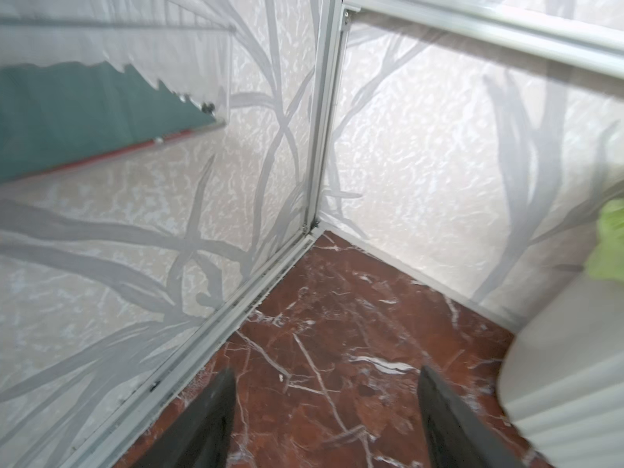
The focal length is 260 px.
(1) Ranking the bin near (601, 385) and the red-brown marble floor near (337, 324) by distance from the camera, which comes out farther?
Solution: The red-brown marble floor.
(2) the surface at (172, 378) vs the surface at (68, 174), which is further away
Solution: The surface at (172, 378).
(3) Which of these is closer to the viewer: the surface at (202, 17) or the surface at (350, 131)?
Solution: The surface at (202, 17).
